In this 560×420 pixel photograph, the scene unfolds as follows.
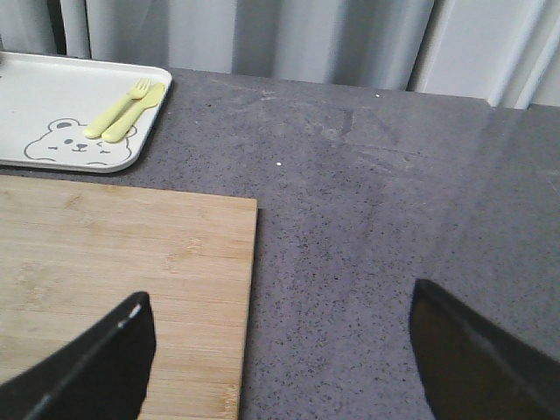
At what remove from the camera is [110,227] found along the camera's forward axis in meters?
0.392

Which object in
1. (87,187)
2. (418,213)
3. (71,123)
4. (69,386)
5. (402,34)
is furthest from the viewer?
(402,34)

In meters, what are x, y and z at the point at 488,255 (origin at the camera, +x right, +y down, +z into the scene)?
(0.214, 0.056, 0.439)

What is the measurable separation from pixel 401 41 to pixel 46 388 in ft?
2.394

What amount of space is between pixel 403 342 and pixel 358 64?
511mm

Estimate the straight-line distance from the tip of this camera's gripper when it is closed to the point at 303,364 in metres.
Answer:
0.229

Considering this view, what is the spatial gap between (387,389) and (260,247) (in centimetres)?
16.5

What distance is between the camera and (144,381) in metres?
0.107

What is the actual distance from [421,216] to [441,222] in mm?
22

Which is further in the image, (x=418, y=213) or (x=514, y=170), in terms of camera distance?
(x=514, y=170)

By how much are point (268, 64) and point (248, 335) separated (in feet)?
1.695

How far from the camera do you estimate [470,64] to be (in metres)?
0.696

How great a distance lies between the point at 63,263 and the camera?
355 millimetres

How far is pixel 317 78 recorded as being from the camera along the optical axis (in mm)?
742

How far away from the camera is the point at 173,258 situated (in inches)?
14.59

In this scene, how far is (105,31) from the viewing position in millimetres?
686

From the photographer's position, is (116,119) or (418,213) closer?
(418,213)

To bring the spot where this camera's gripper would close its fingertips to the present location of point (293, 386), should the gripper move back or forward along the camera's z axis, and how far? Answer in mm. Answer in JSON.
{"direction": "forward", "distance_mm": 195}

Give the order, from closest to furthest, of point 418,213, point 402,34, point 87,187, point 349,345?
point 349,345, point 87,187, point 418,213, point 402,34

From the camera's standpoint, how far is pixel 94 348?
8.5cm

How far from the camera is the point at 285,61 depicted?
72.8cm

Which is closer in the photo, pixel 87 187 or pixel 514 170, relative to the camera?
pixel 87 187

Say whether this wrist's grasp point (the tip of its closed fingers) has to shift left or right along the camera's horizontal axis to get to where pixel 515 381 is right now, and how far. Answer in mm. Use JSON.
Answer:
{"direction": "right", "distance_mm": 35}

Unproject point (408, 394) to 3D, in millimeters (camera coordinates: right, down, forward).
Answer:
(95, 141, 316)

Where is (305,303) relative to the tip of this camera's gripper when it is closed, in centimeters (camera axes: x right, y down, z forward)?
(2.1, 5.6, 25.2)

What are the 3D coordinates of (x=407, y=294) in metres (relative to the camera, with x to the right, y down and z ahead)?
(0.116, 0.085, 0.388)

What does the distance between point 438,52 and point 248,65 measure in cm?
30.7
